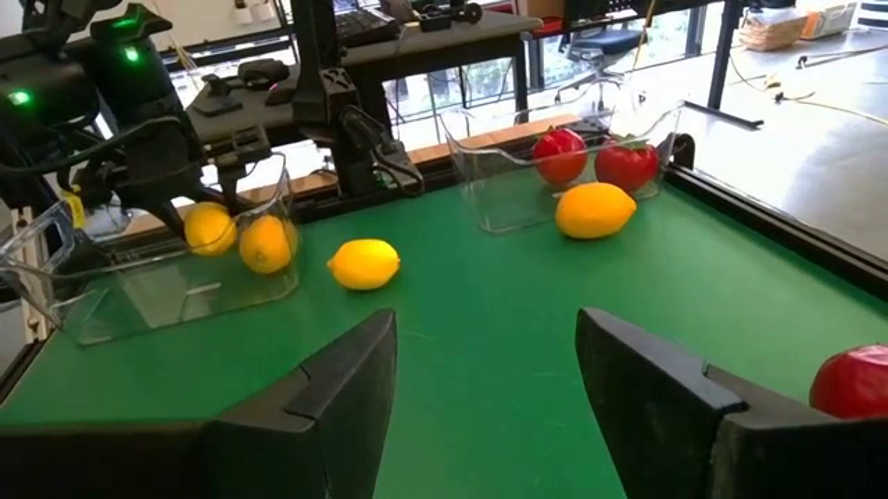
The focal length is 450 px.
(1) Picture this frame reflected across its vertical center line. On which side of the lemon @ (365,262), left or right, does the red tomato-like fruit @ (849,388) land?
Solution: Left
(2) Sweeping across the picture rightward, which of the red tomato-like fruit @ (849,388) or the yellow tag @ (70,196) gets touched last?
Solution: The red tomato-like fruit
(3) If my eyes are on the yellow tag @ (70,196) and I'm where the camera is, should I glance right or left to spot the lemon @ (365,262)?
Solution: Right
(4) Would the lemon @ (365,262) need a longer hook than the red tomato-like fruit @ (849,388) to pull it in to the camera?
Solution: Yes
